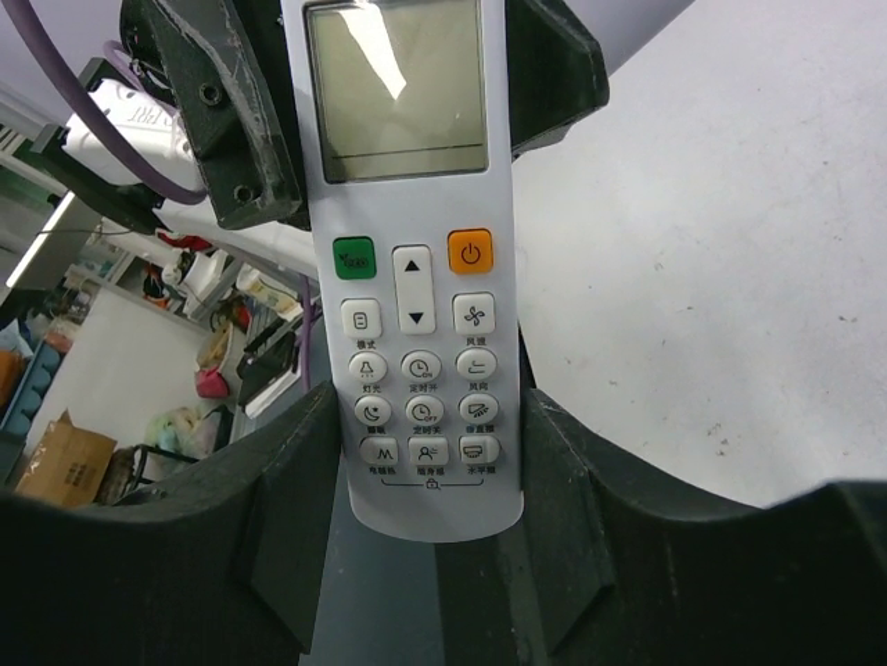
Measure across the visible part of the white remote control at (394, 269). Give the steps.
Physical size: about 4.4 cm
Opposite edges: (319, 273), (514, 264)
Size in the image = sqrt((514 - 319)^2 + (273 - 264)^2) = 195 px
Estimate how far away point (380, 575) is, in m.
0.51
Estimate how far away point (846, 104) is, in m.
0.39
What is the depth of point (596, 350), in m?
0.45
